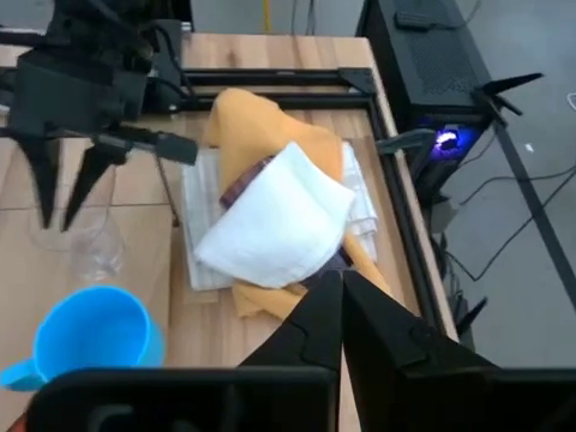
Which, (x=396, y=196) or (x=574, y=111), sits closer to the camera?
(x=396, y=196)

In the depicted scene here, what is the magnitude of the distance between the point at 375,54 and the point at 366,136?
62.9 cm

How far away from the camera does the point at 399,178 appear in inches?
22.75

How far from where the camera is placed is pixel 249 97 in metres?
0.563

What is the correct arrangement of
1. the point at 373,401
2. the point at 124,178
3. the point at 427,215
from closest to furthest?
1. the point at 373,401
2. the point at 124,178
3. the point at 427,215

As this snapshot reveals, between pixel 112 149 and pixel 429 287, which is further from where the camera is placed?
pixel 429 287

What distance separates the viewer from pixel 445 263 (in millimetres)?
1446

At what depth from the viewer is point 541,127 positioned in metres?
1.926

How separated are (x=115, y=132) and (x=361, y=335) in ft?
0.906

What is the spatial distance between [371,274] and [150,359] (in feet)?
0.857

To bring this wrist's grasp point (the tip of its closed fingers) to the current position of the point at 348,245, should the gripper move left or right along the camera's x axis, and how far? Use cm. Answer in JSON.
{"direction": "right", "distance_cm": 5.8}

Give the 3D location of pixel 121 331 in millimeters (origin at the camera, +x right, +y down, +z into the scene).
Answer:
(-167, 117, 401)

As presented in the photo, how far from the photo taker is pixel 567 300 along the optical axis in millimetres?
1464

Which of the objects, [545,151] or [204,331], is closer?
[204,331]

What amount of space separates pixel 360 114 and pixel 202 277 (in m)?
0.375

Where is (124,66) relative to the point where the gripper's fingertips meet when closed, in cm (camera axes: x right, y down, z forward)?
(-13.5, -12.8, 18.1)

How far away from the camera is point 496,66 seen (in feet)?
6.951

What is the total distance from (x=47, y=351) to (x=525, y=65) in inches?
101.96

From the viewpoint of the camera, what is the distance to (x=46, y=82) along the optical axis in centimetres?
25.4

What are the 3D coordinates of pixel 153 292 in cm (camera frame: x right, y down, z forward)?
(-14.7, 8.3, 43.4)

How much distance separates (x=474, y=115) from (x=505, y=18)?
1.928 meters

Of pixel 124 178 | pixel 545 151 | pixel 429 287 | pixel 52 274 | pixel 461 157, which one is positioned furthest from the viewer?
pixel 545 151

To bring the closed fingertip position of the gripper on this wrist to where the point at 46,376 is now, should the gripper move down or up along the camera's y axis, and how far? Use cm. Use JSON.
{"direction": "down", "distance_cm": 10.3}

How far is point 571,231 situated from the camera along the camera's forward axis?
162.7cm

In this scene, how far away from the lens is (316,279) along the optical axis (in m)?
0.446

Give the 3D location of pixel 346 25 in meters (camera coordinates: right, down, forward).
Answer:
(0.315, -1.021, 2.087)

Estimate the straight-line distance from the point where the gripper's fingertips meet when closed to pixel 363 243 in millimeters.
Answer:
416
